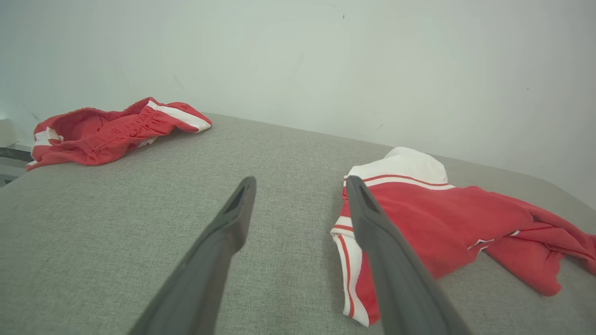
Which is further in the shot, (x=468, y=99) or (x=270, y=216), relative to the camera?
(x=468, y=99)

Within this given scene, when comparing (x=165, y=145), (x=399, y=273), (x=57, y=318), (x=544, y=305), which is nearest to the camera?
(x=399, y=273)

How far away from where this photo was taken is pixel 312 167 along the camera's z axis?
0.35 m

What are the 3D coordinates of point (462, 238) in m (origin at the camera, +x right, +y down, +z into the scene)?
(0.164, 0.061, 0.221)

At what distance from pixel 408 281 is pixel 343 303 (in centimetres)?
15.8

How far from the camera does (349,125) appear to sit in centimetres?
67.8

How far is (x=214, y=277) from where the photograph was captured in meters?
0.07

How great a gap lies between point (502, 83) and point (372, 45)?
0.39m

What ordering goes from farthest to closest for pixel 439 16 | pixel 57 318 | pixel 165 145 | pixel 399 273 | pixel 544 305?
1. pixel 439 16
2. pixel 165 145
3. pixel 544 305
4. pixel 57 318
5. pixel 399 273

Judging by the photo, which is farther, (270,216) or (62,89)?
(62,89)

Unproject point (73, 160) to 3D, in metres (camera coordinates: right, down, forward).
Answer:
(-0.291, -0.023, 0.279)

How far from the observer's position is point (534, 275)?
0.23 meters

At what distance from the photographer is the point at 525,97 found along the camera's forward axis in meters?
0.62

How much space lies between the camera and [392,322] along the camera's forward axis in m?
0.06

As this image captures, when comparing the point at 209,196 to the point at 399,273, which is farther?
the point at 209,196

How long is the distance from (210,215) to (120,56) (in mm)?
649

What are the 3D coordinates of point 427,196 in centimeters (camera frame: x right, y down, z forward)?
(14.3, 2.0, 24.8)

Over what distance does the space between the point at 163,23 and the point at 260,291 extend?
69.1 centimetres

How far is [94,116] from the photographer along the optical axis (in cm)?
33.8

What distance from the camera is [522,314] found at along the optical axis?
8.40 inches

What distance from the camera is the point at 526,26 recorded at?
538mm

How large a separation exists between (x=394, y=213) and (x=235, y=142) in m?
0.27

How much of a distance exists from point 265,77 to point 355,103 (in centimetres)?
26.5
